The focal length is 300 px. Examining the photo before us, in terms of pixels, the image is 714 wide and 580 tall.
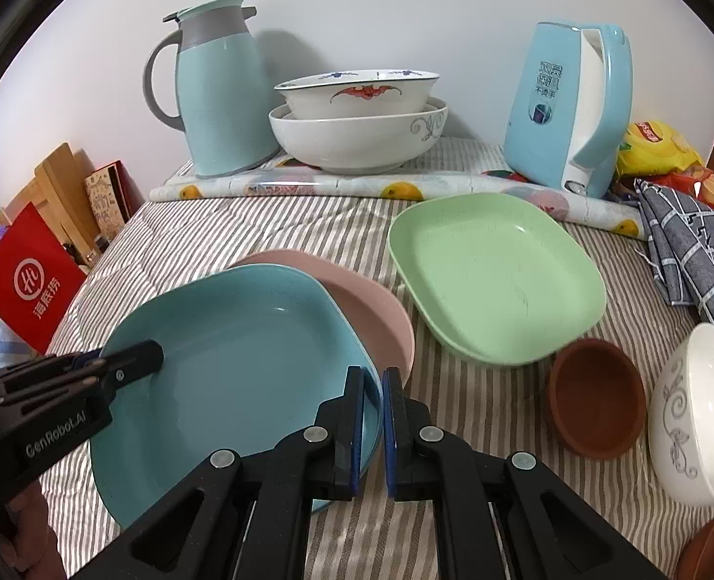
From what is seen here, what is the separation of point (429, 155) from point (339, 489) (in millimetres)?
361

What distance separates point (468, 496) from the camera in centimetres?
5.0

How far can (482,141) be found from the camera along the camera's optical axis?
371mm

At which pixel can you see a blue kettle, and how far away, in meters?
[566, 105], 0.197 meters

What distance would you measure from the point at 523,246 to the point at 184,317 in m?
0.255

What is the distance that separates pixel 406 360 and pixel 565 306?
135 millimetres

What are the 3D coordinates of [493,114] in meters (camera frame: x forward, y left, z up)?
(0.347, -0.194, 0.258)

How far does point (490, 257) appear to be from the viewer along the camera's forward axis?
0.714ft

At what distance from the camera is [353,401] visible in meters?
0.092

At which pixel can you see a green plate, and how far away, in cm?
(493,279), 20.4 cm

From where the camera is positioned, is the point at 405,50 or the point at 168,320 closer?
the point at 168,320

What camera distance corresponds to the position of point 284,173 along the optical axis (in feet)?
0.957

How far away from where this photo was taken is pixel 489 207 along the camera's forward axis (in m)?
0.226

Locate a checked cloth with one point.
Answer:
[692, 250]

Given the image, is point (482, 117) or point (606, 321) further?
point (482, 117)

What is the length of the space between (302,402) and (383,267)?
0.386 ft

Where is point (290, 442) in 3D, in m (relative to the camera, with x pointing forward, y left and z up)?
(0.071, 0.018, -0.041)

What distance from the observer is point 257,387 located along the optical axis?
148 mm

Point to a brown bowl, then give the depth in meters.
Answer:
[595,406], 0.125 meters

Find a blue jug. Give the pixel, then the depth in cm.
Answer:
(222,90), 26.7 cm

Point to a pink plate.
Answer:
(367, 308)

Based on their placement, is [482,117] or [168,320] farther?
[482,117]

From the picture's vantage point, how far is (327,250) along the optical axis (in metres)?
0.236
